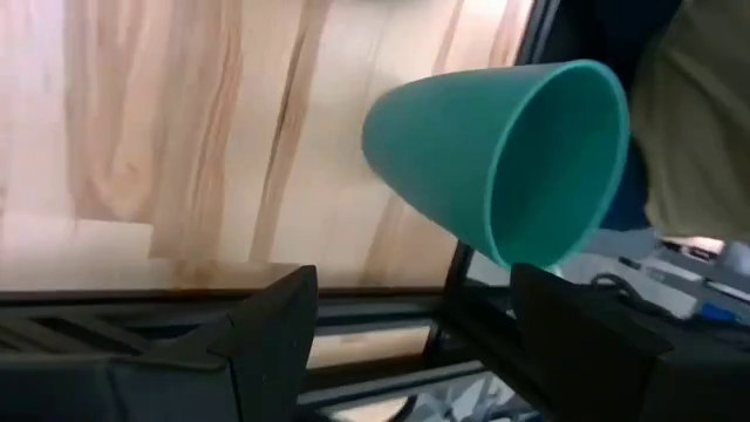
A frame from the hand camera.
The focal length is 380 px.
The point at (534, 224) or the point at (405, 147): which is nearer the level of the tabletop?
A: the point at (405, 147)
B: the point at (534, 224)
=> A
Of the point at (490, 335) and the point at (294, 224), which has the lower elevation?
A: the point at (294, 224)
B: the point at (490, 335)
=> A
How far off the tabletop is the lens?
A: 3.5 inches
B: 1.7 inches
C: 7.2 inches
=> C
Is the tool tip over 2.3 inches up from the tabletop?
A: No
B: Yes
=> B
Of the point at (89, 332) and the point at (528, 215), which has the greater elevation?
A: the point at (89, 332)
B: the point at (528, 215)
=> B
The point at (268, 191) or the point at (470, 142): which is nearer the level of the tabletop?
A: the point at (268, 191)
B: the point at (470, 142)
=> A
